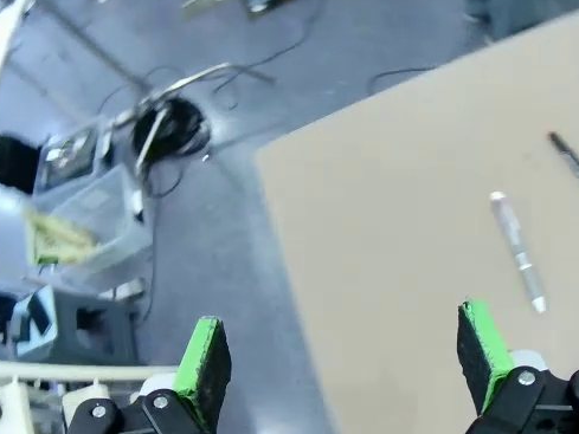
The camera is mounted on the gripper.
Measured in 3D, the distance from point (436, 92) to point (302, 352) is 3.6 feet.
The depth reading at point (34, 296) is 4.4 feet.
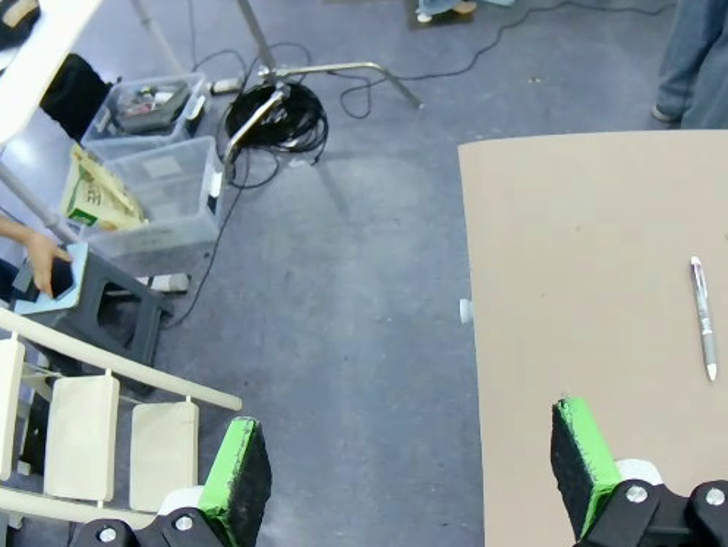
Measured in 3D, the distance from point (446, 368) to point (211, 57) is 6.3 feet.
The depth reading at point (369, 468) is 4.5 feet.
